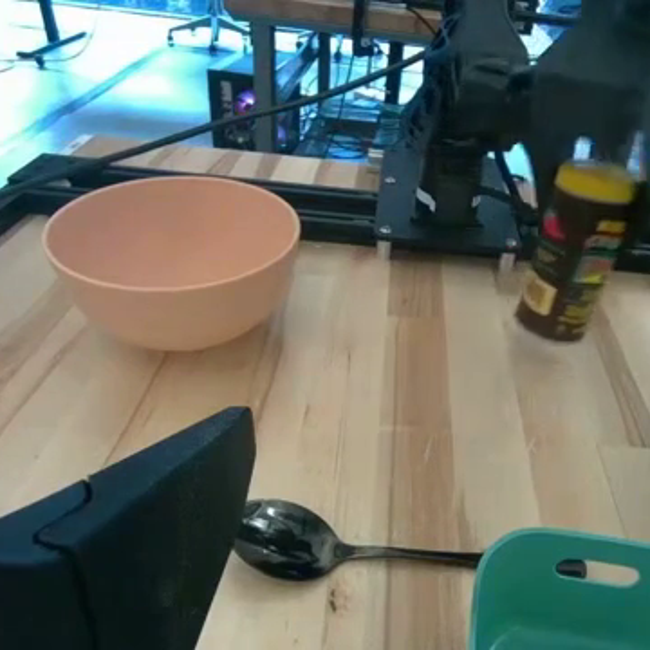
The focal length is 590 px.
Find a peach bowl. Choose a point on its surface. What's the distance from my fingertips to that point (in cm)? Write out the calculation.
Where the fingertips would meet: pixel (466, 433), depth: about 11.0 cm
Peach bowl: pixel (168, 250), depth: about 41.6 cm
Forward = object depth - fingertip depth = 41.6 - 11.0 = 30.6 cm
Right of the fingertips: about -18.4 cm
Down from the fingertips: about -7.7 cm
Total distance = sqrt(forward^2 + right^2 + down^2) = sqrt(30.6^2 + (-18.4)^2 + (-7.7)^2) = 36.5 cm
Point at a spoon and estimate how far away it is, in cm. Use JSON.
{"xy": [289, 547], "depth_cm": 25.8}
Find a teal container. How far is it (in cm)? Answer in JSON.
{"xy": [542, 611], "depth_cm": 24.2}
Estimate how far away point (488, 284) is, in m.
0.49
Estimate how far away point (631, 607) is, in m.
0.24
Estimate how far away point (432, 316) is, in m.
0.44
